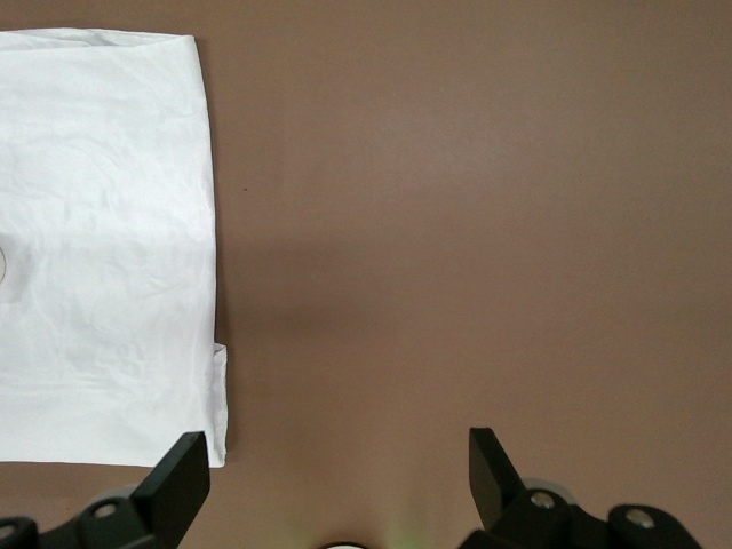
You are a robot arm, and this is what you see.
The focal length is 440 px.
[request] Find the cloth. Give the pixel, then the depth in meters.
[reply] <102, 230>, 0.598 m
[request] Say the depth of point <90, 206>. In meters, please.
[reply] 0.591
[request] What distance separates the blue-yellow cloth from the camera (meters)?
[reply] Not in view.
